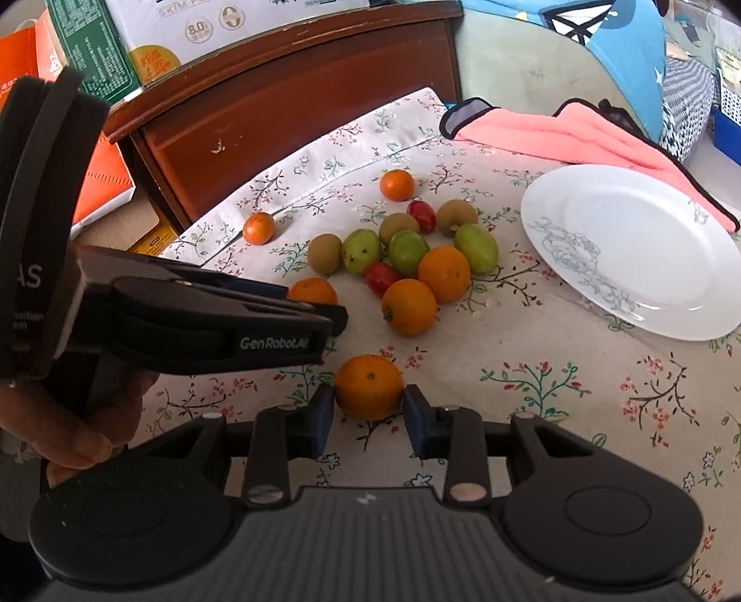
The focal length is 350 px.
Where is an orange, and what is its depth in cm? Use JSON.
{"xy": [369, 385], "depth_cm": 13.3}
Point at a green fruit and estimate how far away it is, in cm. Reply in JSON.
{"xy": [407, 247], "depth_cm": 21.3}
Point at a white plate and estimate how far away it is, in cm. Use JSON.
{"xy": [621, 235], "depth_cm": 20.2}
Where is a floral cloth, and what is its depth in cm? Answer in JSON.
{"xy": [523, 343], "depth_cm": 17.4}
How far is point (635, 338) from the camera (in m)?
0.152
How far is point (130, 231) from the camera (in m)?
0.387
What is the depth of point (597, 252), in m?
0.197
